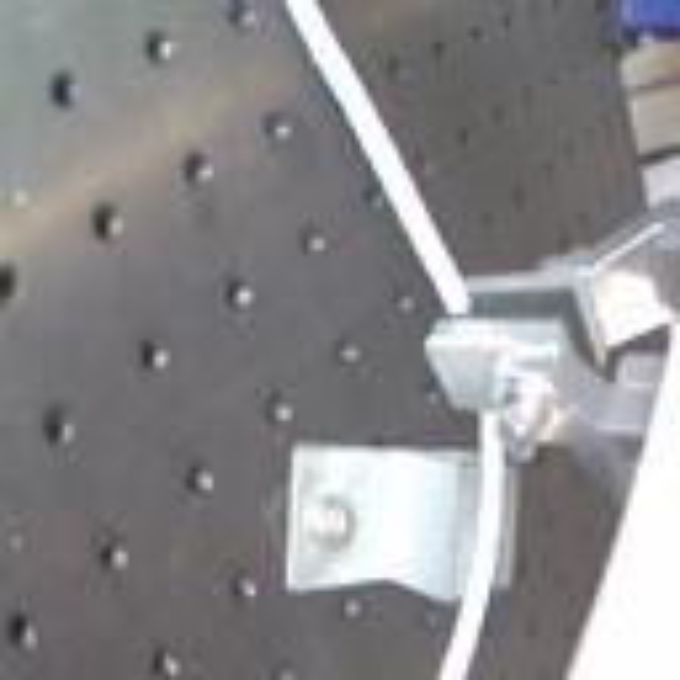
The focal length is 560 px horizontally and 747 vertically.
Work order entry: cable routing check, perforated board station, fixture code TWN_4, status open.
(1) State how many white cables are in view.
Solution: There is one white cable in view.
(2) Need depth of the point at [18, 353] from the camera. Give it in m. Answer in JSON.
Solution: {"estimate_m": 0.104}
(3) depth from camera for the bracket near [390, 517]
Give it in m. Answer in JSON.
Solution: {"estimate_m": 0.160}
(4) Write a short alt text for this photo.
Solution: A robot gripper holds a white cable in front of a dark board dotted with holes.
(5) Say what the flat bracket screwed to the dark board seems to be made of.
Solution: Shiny silvery metal
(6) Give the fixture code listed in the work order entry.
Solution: The fixture code is TWN_4.
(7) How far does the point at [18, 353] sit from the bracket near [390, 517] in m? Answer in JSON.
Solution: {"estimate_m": 0.106}
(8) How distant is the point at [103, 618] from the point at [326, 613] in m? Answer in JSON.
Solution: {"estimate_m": 0.063}
